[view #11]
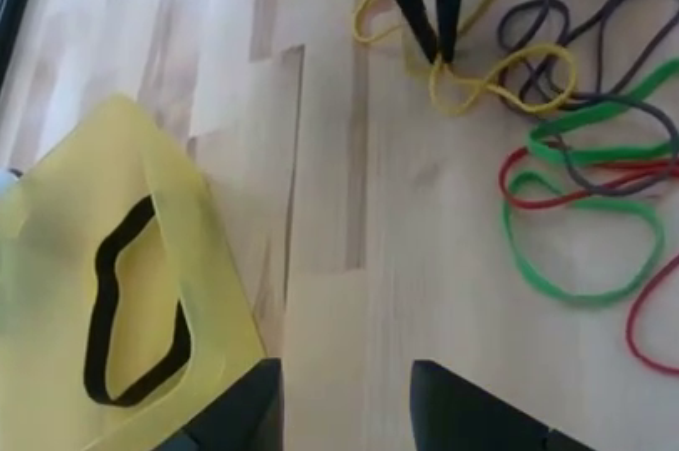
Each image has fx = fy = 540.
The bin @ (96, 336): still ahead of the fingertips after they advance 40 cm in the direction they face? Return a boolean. false
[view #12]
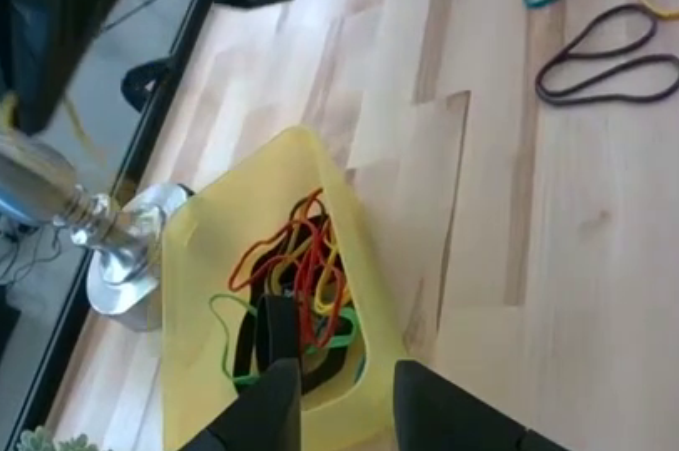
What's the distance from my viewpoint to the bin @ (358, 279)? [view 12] about 26.6 cm
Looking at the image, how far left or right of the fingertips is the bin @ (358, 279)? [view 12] 1.8 cm right
